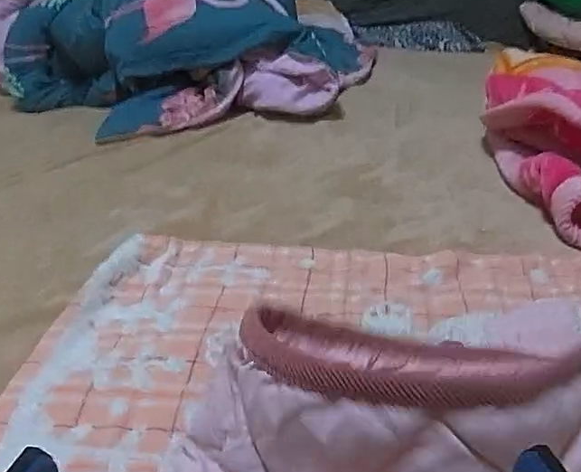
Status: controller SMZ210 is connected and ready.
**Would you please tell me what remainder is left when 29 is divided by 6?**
The remainder is 5.

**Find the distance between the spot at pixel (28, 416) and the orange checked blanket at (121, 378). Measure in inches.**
I'd say 3.3 in.

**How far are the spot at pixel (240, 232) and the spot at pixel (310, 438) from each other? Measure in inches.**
~18.1 in

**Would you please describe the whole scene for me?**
A pink quilted garment with a darker ribbed edge lies on an orange and white checked cloth in the foreground. Behind it is a plain tan surface, with a crumpled teal and pink patterned bedcover at the upper left and a bright pink plush-looking cloth at the right. The tips of a gripper can be seen in the two bottom corners.

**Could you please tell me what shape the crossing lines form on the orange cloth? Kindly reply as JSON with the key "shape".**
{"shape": "square"}

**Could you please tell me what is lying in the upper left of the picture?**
A crumpled teal patterned bedcover

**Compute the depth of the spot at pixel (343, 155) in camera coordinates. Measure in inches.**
About 33.3 in from the camera.

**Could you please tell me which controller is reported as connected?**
SMZ210

